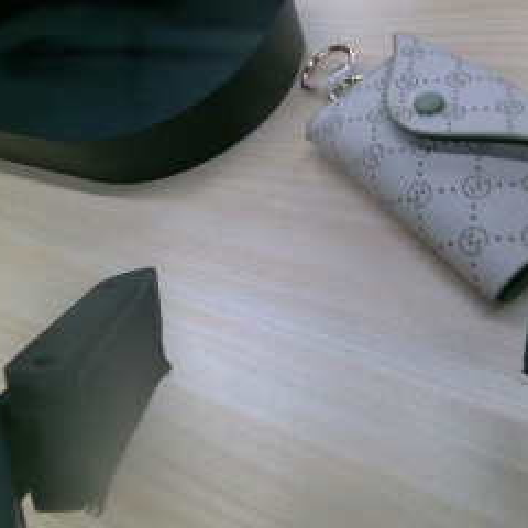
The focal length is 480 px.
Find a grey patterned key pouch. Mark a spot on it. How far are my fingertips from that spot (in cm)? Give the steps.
Where the fingertips would meet: pixel (338, 291), depth ≈ 11.2 cm
Grey patterned key pouch: pixel (500, 177), depth ≈ 15.1 cm
Ahead = object depth − fingertip depth = 15.1 − 11.2 = 3.9 cm
Right of the fingertips ≈ 5.5 cm
Down from the fingertips ≈ -3.4 cm
Total distance = √(ahead² + right² + down²) = √(3.9² + 5.5² + (-3.4)²) = 7.6 cm
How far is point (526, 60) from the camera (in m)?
0.204
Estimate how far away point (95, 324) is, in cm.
7.5
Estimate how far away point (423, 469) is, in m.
0.134
